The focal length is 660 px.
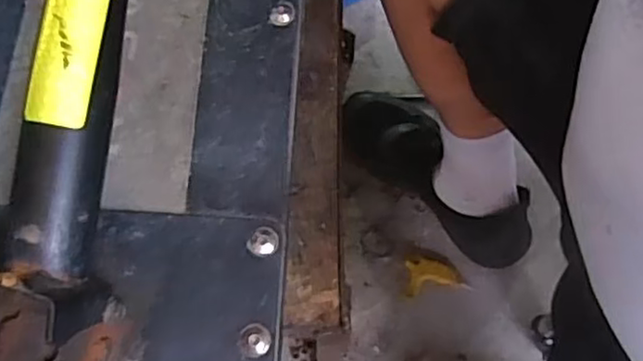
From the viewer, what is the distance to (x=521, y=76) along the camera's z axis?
0.52m

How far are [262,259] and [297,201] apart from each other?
0.11m

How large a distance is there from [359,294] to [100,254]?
1.624 ft

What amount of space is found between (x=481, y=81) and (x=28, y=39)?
0.34 meters

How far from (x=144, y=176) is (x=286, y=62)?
0.10 m

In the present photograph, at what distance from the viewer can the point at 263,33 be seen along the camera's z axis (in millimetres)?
385

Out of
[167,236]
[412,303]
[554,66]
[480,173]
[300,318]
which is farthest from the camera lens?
[412,303]

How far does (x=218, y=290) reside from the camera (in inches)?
12.92

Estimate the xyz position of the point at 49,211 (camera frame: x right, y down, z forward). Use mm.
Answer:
(-116, 13, 279)

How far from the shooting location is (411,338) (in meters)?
0.77

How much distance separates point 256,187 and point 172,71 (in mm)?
85

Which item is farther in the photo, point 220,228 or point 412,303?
point 412,303

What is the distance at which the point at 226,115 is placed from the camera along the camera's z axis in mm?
366

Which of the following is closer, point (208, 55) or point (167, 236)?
point (167, 236)

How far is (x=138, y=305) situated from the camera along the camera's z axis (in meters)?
0.33

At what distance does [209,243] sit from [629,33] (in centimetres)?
22.3

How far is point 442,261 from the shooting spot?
0.79 metres

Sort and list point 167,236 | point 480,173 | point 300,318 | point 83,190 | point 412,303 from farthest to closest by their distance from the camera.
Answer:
point 412,303, point 480,173, point 300,318, point 167,236, point 83,190

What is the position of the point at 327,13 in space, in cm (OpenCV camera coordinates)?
(0.5, -13.0, 50.9)

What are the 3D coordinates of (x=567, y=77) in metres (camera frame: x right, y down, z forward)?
(0.194, -0.081, 0.516)

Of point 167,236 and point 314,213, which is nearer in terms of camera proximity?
point 167,236

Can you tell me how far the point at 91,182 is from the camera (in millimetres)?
287

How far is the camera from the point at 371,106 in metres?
0.84
